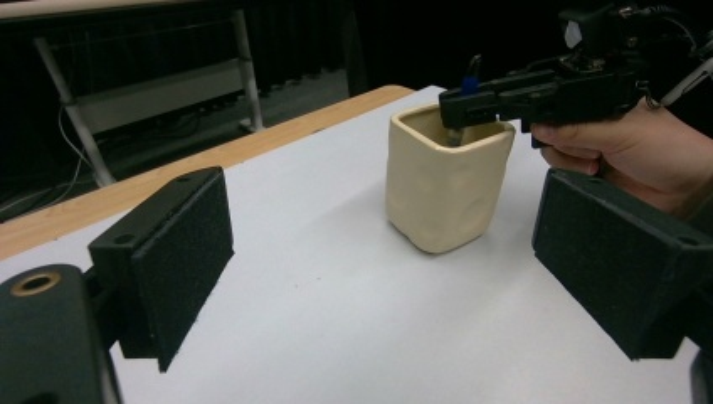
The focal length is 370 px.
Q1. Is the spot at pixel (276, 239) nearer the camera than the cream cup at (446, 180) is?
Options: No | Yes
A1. No

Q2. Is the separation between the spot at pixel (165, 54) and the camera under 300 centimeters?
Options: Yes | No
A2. Yes

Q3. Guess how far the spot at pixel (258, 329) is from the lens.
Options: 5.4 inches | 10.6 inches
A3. 10.6 inches

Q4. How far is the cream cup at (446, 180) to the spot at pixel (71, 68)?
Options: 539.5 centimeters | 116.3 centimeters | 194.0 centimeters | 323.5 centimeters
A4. 194.0 centimeters

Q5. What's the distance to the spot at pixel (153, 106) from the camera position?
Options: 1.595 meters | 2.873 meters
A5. 1.595 meters

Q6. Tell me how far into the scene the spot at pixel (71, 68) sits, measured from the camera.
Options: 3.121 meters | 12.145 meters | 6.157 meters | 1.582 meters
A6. 1.582 meters

